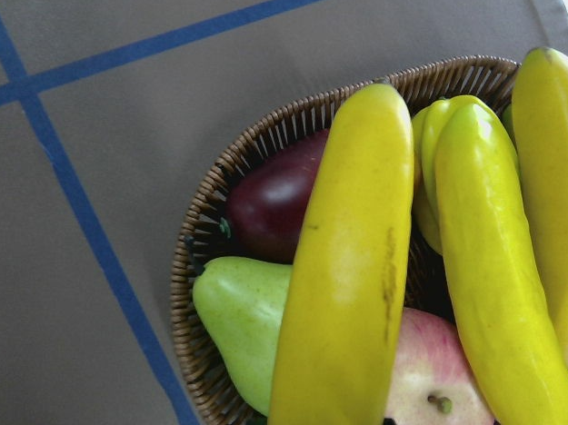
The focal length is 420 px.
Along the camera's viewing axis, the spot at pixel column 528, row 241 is 19 cm out.
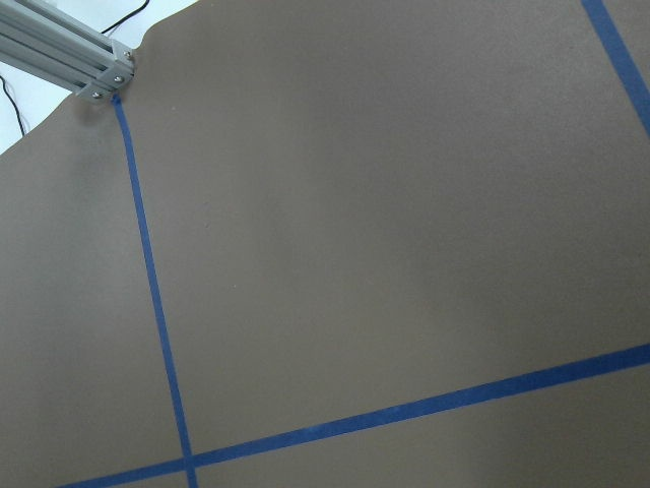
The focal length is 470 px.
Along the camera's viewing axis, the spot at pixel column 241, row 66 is 41 cm out.
